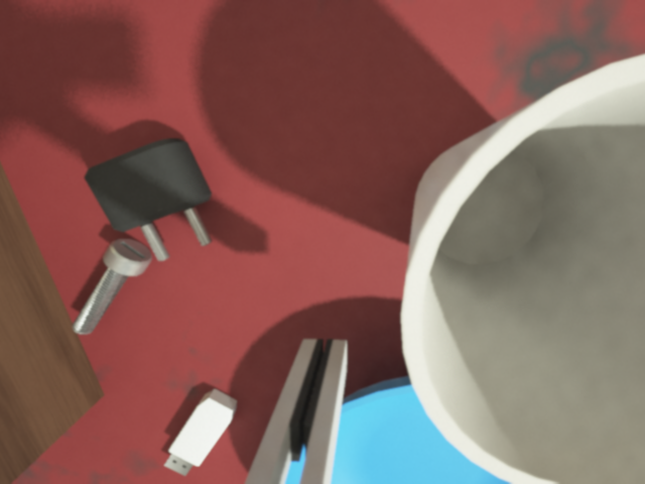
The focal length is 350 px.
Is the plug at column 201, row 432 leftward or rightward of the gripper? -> left
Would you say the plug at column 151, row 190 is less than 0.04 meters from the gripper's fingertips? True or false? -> false
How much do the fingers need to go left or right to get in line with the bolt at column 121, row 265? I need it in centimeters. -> left: 8.2 centimeters
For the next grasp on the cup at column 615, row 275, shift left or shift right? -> right
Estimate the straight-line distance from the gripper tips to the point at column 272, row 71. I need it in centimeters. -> 10.0 centimeters
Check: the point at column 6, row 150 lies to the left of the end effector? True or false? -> true
